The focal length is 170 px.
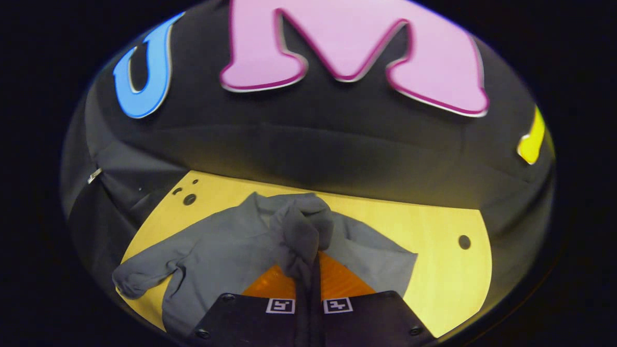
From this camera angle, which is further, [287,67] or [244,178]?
[244,178]

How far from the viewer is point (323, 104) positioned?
0.214 metres

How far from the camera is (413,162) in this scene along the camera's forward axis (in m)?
0.281

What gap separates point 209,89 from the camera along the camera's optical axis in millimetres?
199

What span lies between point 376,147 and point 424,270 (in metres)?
0.345

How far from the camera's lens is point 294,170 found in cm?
38.0

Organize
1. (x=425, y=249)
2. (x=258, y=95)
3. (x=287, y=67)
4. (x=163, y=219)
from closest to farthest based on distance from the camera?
(x=287, y=67) → (x=258, y=95) → (x=425, y=249) → (x=163, y=219)

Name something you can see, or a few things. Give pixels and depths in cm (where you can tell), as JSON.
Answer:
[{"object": "flat sleeve", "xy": [141, 274]}, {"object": "garment", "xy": [219, 256], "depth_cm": 29.3}]

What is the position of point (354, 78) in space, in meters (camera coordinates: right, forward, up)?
(0.056, 0.165, 0.130)

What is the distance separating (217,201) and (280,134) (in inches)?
13.23

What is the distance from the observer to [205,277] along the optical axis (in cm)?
24.1

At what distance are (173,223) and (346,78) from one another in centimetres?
58.7

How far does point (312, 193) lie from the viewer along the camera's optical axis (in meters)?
0.458

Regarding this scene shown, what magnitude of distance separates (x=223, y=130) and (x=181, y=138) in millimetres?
165

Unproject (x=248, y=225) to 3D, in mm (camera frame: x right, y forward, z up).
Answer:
(-151, 381, -146)

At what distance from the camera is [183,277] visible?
22.9 centimetres

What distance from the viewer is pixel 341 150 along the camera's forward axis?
29.5 centimetres

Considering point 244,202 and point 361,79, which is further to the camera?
point 244,202
